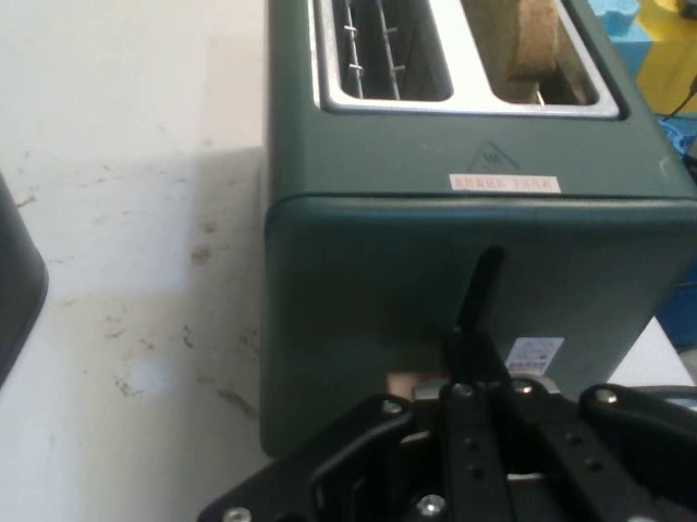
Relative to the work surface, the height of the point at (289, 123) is 0.15 m.
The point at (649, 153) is 0.16 m above the work surface.
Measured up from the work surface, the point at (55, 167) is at 0.00 m.
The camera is 0.27 m above the work surface.
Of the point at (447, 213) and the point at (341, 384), the point at (447, 213) is higher.
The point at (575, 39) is 0.16 m above the work surface.
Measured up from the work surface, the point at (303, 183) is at 0.15 m.
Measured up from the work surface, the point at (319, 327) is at 0.10 m.
